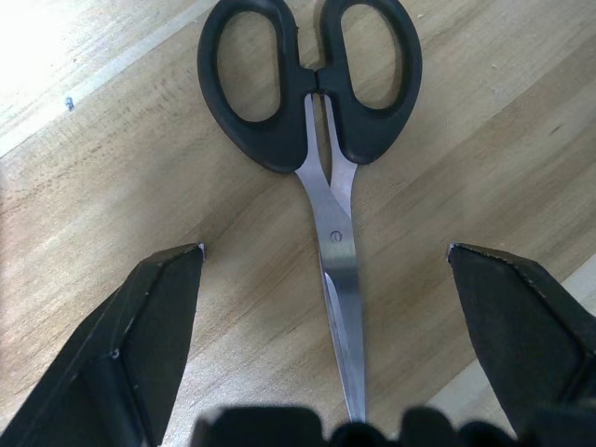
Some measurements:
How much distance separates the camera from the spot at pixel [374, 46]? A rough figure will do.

119 mm

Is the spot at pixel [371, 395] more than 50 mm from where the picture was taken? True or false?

true

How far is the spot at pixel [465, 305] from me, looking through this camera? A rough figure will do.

95 mm

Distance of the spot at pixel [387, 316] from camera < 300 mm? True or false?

true

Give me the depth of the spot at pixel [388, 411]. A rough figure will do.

115 mm

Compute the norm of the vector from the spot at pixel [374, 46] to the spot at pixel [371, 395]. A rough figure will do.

112 mm

